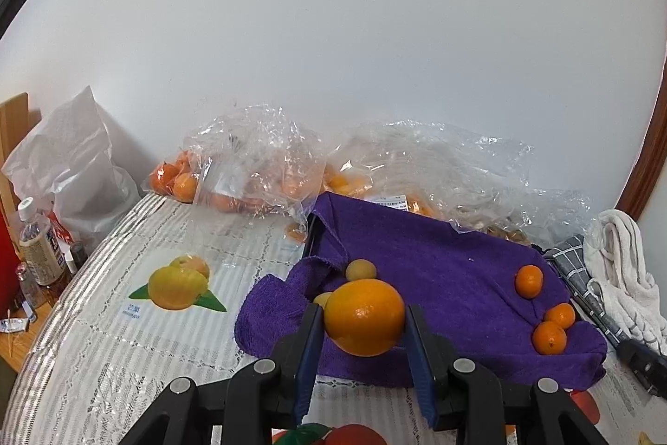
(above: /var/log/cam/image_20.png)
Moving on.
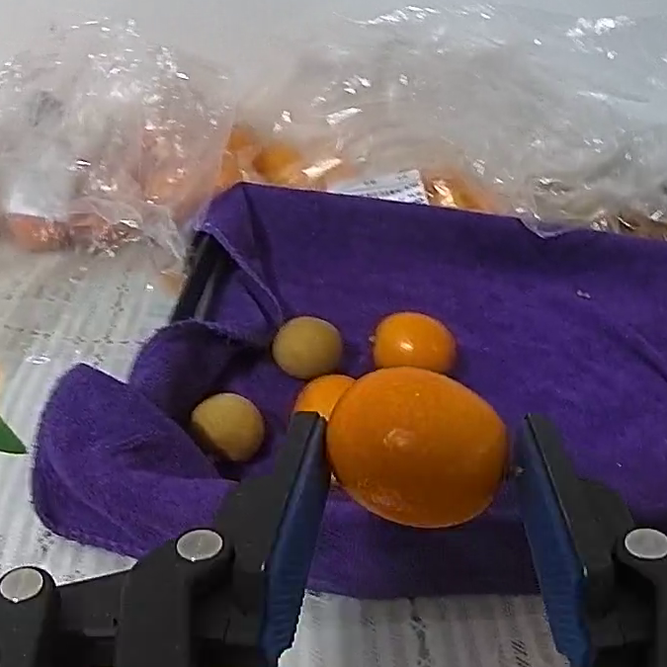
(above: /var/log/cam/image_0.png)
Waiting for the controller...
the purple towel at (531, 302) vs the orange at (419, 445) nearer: the orange
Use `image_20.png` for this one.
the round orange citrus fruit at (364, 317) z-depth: 4.3 in
